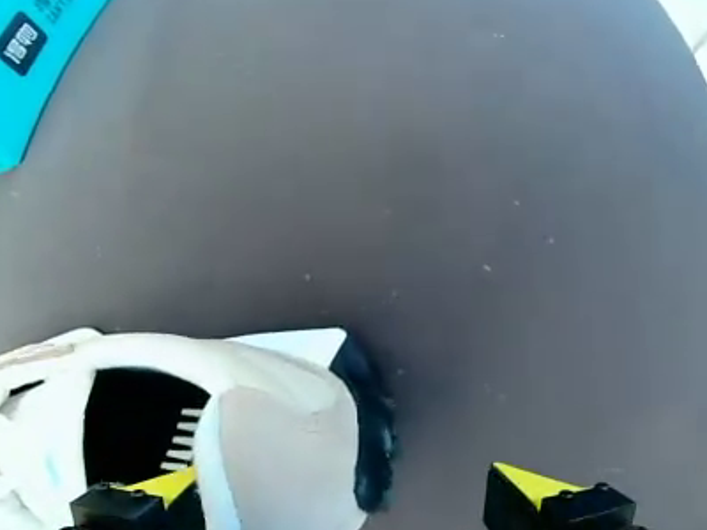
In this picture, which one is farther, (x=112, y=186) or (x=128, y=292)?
(x=112, y=186)

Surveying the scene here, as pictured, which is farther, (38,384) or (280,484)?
(38,384)

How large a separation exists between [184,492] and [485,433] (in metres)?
0.14

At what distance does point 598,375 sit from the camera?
0.529 feet

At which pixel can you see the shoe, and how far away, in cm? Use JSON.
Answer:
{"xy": [260, 479], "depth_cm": 6.3}

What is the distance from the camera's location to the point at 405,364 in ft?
0.56

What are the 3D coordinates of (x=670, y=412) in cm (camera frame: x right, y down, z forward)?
(19.2, 7.7, 15.1)

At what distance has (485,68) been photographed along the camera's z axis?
213 mm

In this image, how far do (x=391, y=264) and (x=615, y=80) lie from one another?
9.29 inches

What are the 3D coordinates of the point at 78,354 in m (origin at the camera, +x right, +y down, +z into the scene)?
(-0.090, 0.025, 0.096)

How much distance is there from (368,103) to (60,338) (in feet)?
0.78

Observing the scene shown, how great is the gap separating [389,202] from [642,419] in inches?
7.45

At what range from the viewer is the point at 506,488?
8.0 cm

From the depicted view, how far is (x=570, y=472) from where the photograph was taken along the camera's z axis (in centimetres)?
14.9

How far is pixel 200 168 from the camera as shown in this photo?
207 mm

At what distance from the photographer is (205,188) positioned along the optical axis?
0.20 m

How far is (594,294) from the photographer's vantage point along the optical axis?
17.2 centimetres

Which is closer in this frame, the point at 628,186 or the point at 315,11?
the point at 628,186
